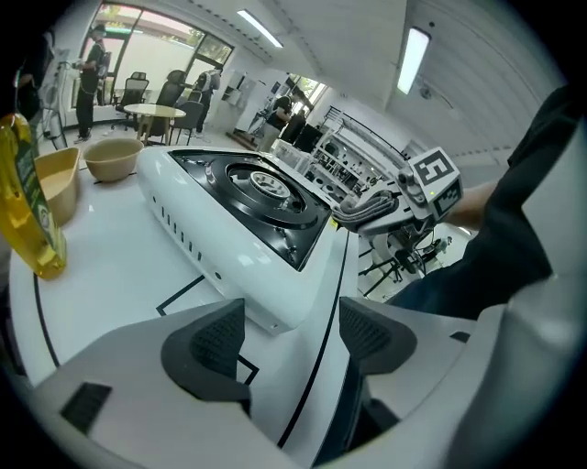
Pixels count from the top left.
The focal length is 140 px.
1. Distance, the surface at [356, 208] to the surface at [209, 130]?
498.6 centimeters
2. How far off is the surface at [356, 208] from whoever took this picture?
24.4 centimeters
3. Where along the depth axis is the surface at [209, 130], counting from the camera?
319.3 centimeters
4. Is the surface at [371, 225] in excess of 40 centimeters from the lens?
No
